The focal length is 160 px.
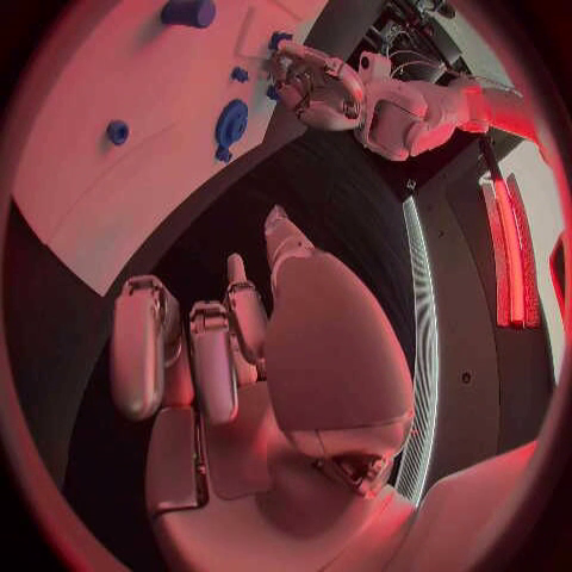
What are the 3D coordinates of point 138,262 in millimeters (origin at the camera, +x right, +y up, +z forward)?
(-207, 27, 176)

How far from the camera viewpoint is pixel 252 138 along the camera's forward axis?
0.891ft

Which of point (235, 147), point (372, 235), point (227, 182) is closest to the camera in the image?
point (235, 147)

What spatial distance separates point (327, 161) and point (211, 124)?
1.39 meters

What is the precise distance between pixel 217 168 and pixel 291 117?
299mm

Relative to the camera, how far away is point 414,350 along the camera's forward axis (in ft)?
3.52

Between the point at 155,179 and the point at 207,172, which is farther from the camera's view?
the point at 207,172

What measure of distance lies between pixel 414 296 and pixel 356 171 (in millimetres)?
1231

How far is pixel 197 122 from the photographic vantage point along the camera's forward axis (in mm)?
130

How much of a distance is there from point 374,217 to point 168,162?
1637mm

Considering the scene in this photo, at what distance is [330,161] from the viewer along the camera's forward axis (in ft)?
4.15

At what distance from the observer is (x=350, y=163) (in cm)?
149.3

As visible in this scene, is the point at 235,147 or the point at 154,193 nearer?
the point at 154,193

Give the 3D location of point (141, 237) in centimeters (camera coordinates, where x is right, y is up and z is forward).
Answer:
(-17.9, 5.0, 15.4)

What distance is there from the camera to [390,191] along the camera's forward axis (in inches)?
75.32

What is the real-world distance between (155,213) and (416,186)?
305.0cm

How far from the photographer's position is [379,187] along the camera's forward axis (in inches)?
67.12

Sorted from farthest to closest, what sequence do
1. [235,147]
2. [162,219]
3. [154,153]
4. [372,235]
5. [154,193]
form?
[372,235], [235,147], [162,219], [154,193], [154,153]

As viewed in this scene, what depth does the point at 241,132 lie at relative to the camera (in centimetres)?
19.1

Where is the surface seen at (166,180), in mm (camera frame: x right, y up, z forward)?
(-137, 101, 145)

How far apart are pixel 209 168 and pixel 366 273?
1.07 metres

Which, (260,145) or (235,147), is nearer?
(235,147)

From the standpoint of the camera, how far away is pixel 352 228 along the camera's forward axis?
108.9 centimetres
